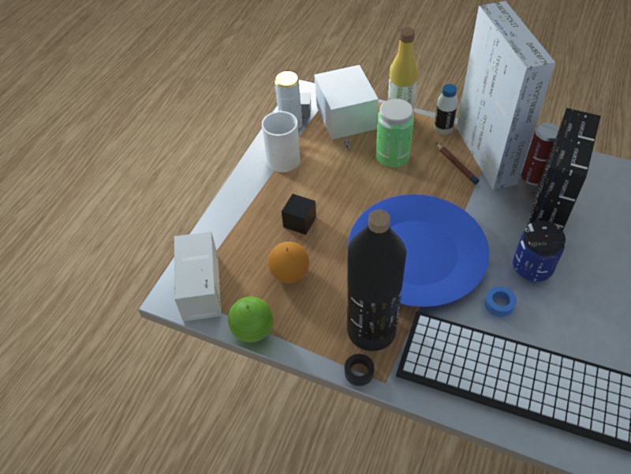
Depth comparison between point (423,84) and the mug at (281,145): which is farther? point (423,84)
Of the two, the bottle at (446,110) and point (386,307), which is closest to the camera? point (386,307)
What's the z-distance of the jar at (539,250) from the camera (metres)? 1.11
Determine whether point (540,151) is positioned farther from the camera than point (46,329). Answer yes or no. No
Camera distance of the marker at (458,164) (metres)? 1.36
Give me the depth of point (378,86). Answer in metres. 2.58
